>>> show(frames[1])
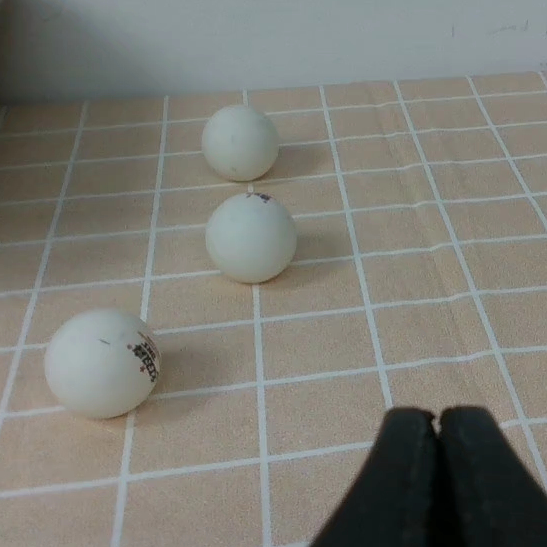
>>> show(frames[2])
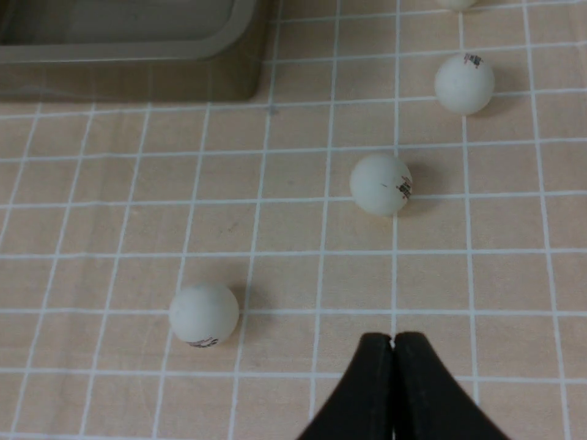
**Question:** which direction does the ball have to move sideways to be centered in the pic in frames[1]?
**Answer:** right

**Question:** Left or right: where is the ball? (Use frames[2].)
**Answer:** right

